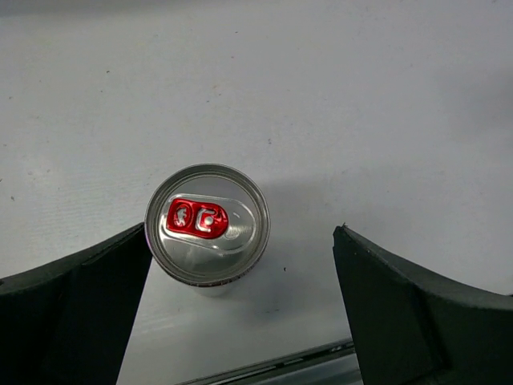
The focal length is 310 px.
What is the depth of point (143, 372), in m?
0.223
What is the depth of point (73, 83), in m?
0.295
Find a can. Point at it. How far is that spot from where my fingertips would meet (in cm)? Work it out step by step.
Where the fingertips would meet: at (242, 231), depth ~ 14.9 cm
Can: at (207, 222), depth ~ 13.0 cm
Forward = object depth - fingertip depth = 13.0 - 14.9 = -1.9 cm
Right of the fingertips ~ -1.4 cm
Down from the fingertips ~ -0.6 cm
Straight-line distance = sqrt(forward**2 + right**2 + down**2) = sqrt((-1.9)**2 + (-1.4)**2 + (-0.6)**2) = 2.4 cm
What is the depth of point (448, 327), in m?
0.061
